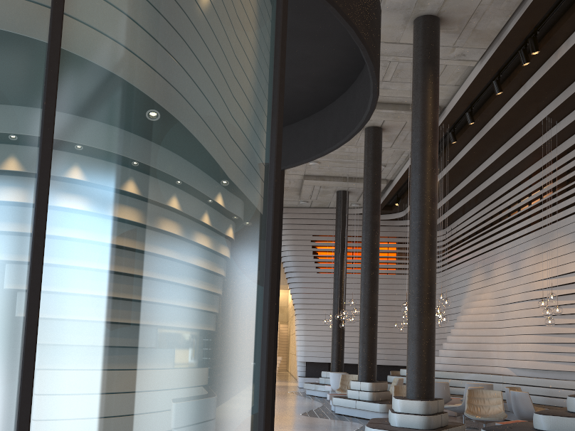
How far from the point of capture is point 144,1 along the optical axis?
164 cm

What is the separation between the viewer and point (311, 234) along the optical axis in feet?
70.5

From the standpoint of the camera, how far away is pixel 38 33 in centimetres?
150

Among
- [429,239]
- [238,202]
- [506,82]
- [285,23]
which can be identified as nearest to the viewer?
[238,202]

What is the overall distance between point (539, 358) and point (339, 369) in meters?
6.40

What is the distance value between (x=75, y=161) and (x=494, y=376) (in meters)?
13.7

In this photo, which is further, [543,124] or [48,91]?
[543,124]

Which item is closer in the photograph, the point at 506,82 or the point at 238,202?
the point at 238,202

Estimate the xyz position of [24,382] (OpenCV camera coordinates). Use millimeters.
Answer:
(-563, 357, 1326)

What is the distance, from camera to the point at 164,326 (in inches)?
59.9

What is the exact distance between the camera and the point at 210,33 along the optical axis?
1737mm

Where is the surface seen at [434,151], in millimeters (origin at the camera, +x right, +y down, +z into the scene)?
(2008, -861, 8667)

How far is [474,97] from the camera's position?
1154 cm

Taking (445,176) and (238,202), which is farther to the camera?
(445,176)

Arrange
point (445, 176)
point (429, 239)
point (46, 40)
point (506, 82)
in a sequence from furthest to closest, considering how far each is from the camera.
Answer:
1. point (445, 176)
2. point (506, 82)
3. point (429, 239)
4. point (46, 40)

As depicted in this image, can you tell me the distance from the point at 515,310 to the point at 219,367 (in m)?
13.3

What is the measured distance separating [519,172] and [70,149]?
45.3ft

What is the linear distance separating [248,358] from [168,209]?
0.45 m

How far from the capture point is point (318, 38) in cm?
298

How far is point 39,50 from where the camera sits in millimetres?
1498

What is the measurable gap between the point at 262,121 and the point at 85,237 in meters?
0.62

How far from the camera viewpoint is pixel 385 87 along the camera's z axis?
1178 centimetres

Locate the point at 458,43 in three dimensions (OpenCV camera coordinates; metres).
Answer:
(2.60, -2.59, 9.80)
